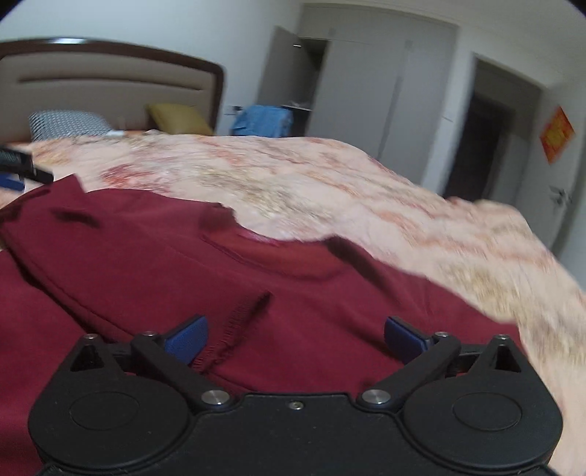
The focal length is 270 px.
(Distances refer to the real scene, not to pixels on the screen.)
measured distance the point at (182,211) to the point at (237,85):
2.46 meters.
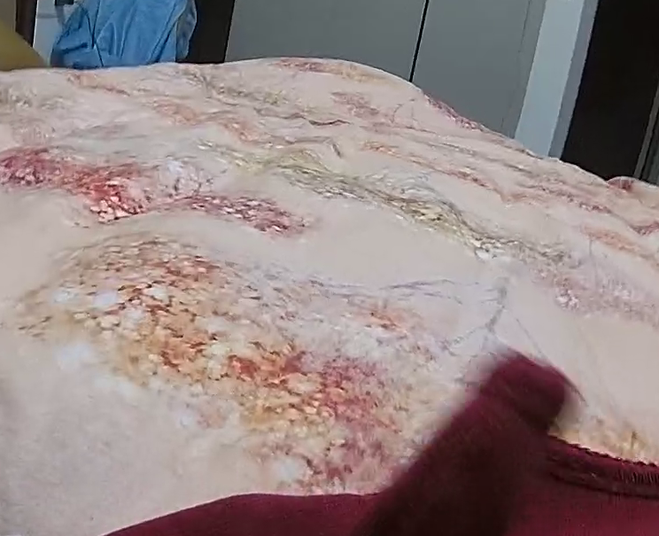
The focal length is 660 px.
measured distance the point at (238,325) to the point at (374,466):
0.08 meters.
